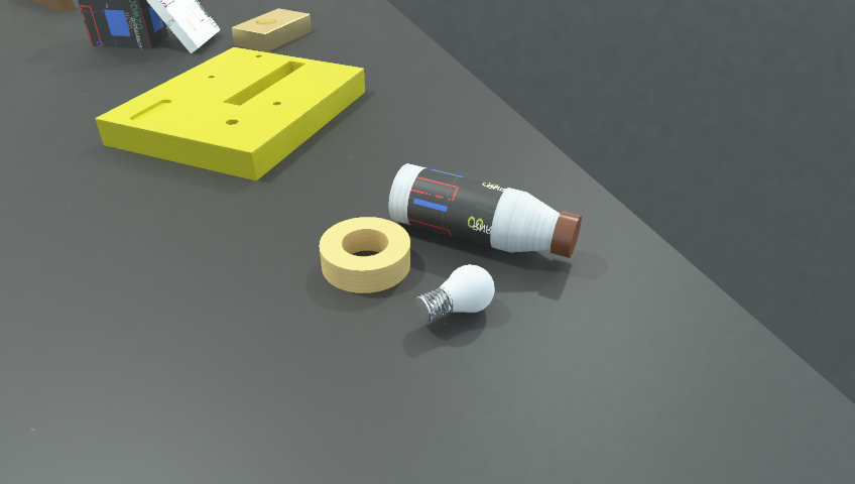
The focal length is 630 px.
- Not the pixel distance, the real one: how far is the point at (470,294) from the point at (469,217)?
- 7.2 centimeters
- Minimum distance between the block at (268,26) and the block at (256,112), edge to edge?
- 6.4 centimeters
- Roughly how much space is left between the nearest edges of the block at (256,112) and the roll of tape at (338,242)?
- 12.0 centimeters
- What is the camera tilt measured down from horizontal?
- 36°
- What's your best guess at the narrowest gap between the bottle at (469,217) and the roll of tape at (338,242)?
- 1.2 centimeters
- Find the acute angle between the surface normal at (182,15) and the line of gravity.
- 56°
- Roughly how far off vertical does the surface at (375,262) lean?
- 90°
